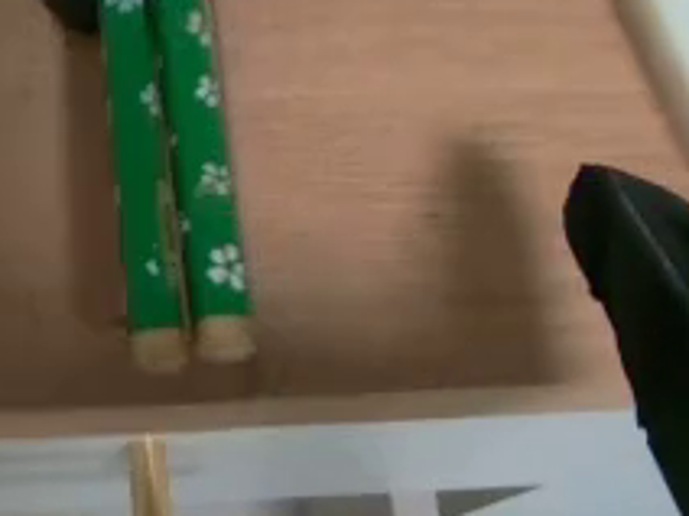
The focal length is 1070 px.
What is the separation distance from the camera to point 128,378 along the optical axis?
16.5cm

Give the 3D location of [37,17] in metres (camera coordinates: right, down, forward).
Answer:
(-0.053, -0.042, 0.175)

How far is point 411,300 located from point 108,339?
5.1 cm

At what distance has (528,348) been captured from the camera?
0.609ft

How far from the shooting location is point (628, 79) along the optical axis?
207 mm

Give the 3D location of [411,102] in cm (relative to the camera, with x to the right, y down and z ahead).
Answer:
(1.1, -2.8, 19.2)

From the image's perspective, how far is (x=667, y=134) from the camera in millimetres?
206

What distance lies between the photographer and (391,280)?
181mm

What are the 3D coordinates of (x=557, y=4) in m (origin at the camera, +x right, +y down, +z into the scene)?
(0.038, -0.047, 0.207)

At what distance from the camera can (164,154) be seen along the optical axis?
0.162m

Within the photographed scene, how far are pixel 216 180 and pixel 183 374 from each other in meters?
0.032

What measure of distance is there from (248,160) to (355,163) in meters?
0.019

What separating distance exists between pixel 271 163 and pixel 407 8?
0.042 meters

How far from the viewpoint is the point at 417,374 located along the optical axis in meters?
0.180

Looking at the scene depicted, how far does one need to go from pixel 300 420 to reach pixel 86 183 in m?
0.051

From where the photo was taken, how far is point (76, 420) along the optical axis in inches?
6.34

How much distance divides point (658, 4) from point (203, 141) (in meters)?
0.094

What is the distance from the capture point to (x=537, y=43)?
0.204 metres
